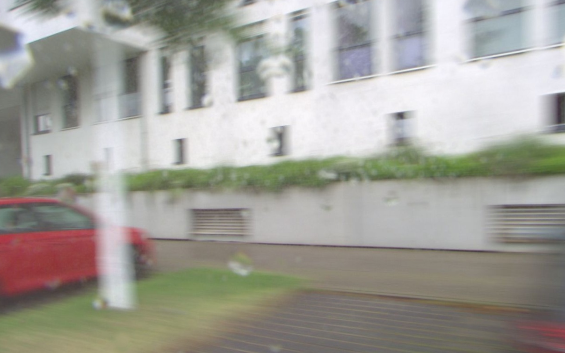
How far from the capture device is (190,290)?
6.06 meters

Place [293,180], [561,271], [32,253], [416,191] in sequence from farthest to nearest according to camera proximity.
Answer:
[293,180] → [416,191] → [32,253] → [561,271]

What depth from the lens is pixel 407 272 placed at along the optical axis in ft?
23.2

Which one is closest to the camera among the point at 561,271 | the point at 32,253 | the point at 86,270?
the point at 561,271

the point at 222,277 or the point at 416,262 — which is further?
the point at 416,262

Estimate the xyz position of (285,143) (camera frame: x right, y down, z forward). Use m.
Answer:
(0.09, -0.99, 14.74)

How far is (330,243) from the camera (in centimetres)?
1026

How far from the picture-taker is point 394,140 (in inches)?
504

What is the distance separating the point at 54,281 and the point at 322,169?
6049 mm

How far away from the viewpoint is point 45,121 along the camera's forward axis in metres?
21.4

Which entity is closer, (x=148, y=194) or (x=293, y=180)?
(x=293, y=180)

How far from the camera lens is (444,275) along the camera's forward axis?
680 cm

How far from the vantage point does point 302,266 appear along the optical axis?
26.7 ft

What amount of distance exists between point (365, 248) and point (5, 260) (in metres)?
6.73

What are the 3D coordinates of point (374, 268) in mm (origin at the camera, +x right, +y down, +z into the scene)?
(1547, 1476, 7586)

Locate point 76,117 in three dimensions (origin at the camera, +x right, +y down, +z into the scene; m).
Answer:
(-9.07, -2.48, 20.56)

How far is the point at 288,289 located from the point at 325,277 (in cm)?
96

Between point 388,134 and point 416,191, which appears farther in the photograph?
point 388,134

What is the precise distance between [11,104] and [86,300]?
2070 centimetres

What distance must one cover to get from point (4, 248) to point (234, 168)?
7.50m

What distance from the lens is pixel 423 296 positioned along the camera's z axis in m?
5.72

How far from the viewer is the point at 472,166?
28.8 ft

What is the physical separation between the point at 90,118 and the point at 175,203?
9011mm
